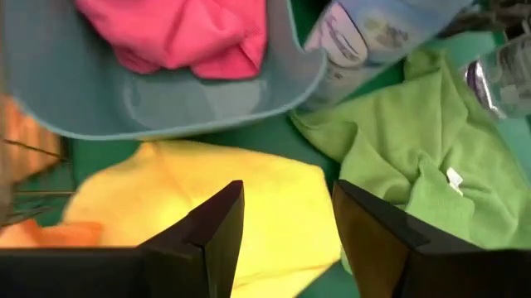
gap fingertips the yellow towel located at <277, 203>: 13.3 cm.
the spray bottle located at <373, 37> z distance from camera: 14.9 cm.
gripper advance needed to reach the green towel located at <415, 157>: 17.6 cm.
